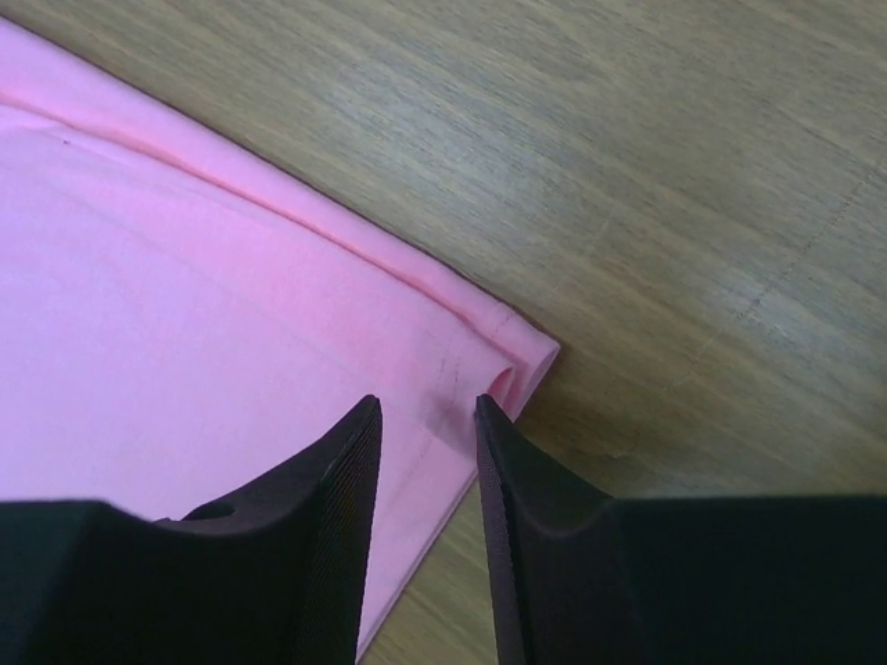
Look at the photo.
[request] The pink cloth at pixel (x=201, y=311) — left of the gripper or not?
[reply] Yes
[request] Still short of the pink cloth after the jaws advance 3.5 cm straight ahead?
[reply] Yes
